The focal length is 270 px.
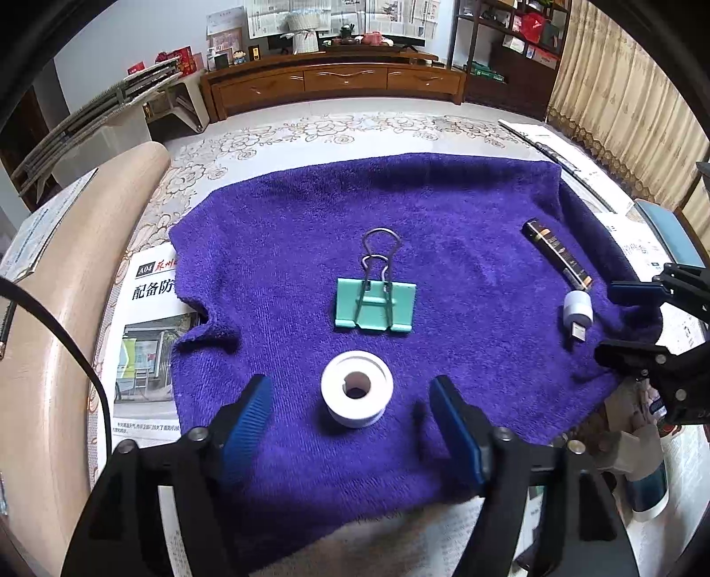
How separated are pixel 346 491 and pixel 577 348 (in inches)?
6.79

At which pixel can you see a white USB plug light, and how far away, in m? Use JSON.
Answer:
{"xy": [578, 310], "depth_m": 0.133}

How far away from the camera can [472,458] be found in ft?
0.215

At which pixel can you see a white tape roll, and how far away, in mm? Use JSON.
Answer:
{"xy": [357, 389], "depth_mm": 117}

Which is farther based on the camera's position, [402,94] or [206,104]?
[402,94]

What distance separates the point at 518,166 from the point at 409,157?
12.1 cm

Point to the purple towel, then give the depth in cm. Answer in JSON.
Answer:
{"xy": [444, 213], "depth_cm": 20.0}

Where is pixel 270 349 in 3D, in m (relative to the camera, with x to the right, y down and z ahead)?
(-0.044, 0.022, 0.144)

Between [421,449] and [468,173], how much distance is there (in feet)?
0.712

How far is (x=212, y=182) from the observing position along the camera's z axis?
241 millimetres

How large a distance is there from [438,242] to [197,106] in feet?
6.283

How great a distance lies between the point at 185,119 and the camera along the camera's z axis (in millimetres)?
1195

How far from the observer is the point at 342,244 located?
0.181m

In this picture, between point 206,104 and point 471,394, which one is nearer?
point 471,394

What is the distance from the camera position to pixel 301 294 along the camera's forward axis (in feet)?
0.527

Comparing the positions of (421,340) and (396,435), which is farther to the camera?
(421,340)

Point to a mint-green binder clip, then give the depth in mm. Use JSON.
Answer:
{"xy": [376, 304], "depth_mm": 142}

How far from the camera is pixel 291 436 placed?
0.392ft

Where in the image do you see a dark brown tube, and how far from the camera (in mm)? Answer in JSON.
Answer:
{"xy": [557, 253], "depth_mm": 171}

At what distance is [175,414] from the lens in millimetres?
127

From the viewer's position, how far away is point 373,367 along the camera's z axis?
0.109 meters

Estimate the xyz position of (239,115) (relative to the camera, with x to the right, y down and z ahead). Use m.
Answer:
(-0.752, -1.313, 1.396)
